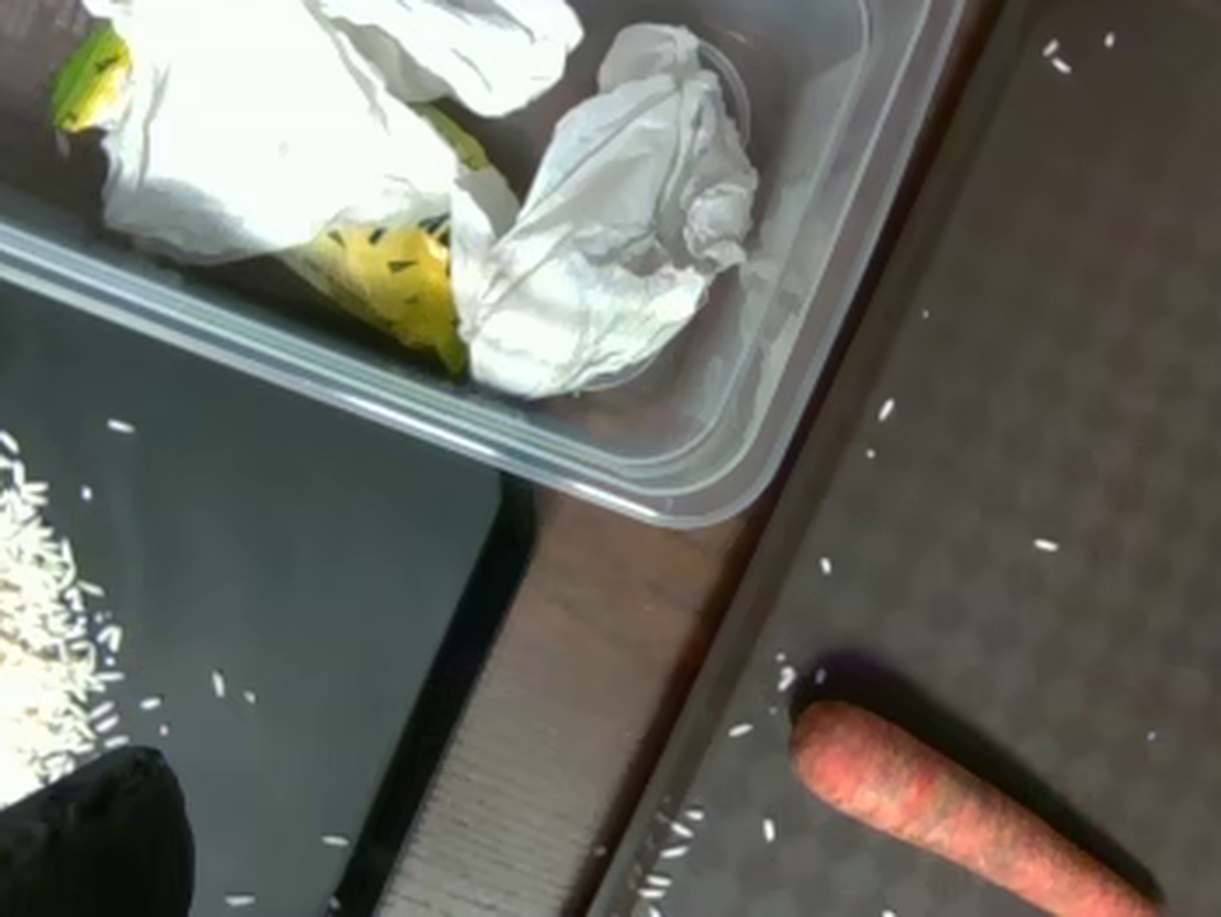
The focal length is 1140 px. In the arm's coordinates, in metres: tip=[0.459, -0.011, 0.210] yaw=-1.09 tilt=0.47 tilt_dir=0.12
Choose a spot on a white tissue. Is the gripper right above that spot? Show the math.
White tissue: pixel (580, 291)
Spot straight below the gripper: (562, 507)
Gap right in the picture ≈ 0.000 m
Gap up in the picture ≈ 0.055 m
Picture right, in the arm's axes = (cos(yaw), sin(yaw)) = (cos(-1.09), sin(-1.09)) = (0.462, -0.887)
Picture up, in the arm's axes = (-sin(yaw), cos(yaw)) = (0.887, 0.462)
Move = gap right × picture right + gap up × picture up = 0.000 × (0.462, -0.887) + 0.055 × (0.887, 0.462) = (0.049, 0.025) m
Goal = tip + move = (0.459, -0.011) + (0.049, 0.025) = (0.508, 0.014) m
Distance to move = √(0.049² + 0.025²) = 0.055 m
Lined up (within 0.02 m)? 0.055 ≥ 0.02, so no
